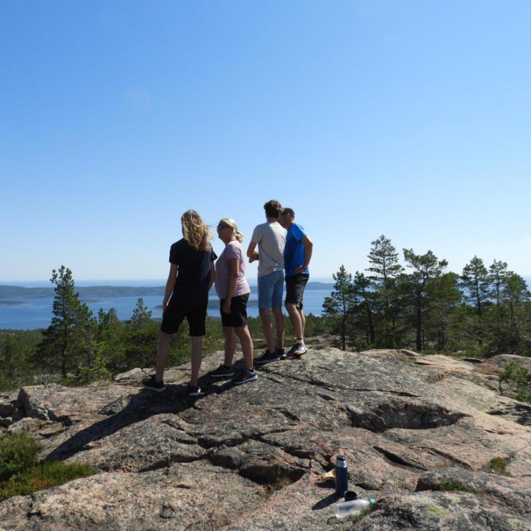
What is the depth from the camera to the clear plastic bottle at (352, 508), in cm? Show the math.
Edge pixels: (333, 511), (375, 502)
Actual span parallel to the image plane ≈ 37.7 cm
Span in the image = √((375 − 333)² + (511 − 502)²) = 43 px
Focal length ≈ 350 px
Distance from the camera = focal length × actual span / span in the image = 350 × 37.7 / 43 = 306.9 cm
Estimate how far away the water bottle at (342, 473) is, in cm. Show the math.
Edge pixels: (340, 454), (342, 496)
Actual span parallel to the image plane ≈ 40.4 cm
Span in the image = √((342 − 340)² + (496 − 454)²) = 42 px
Distance from the camera = focal length × actual span / span in the image = 350 × 40.4 / 42 = 336.7 cm
